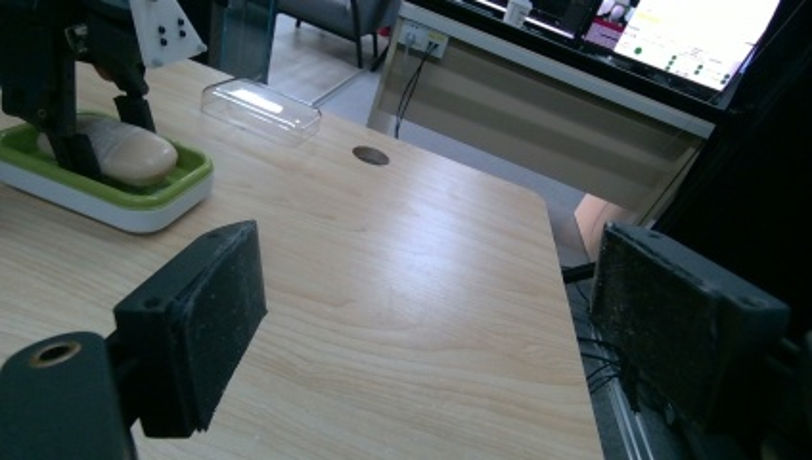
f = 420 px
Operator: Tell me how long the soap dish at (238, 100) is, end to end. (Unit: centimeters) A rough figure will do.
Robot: 13 centimetres
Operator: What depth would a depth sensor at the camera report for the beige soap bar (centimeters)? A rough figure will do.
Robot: 30 centimetres
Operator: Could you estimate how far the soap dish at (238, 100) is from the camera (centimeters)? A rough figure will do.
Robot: 48 centimetres
